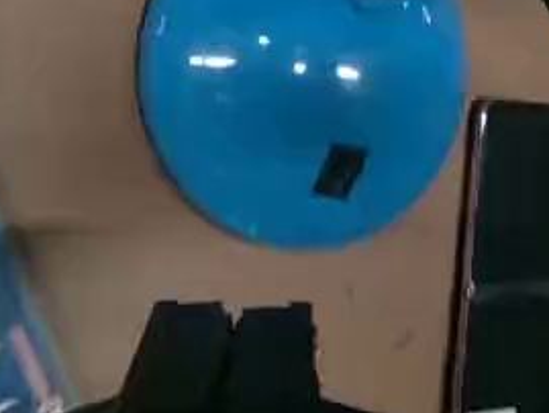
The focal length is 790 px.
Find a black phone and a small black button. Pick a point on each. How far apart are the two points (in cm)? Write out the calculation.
Black phone: pixel (525, 258), depth ≈ 35.8 cm
Small black button: pixel (343, 170), depth ≈ 27.6 cm
Difference across the image ≈ 10.1 cm
Depth difference = 35.8 − 27.6 = 8.2 cm
Total distance = √(difference across the image² + depth difference²) = √(10.1² + 8.2²) = 13.0 cm
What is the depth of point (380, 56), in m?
0.310
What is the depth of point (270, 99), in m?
0.290
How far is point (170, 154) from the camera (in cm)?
27.6
